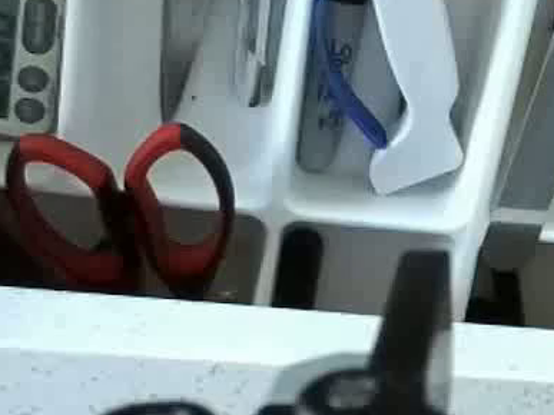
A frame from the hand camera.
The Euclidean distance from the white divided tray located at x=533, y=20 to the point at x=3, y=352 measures 255 millimetres.
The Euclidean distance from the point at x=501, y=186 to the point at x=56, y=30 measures 211 millimetres.
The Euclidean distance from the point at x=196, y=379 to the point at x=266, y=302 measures 124 millimetres.
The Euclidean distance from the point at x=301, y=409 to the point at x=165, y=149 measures 352 millimetres.
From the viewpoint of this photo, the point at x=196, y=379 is 406 millimetres away.
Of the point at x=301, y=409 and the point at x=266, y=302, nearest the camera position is the point at x=301, y=409.
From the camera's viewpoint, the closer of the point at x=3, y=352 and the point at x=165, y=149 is the point at x=3, y=352.
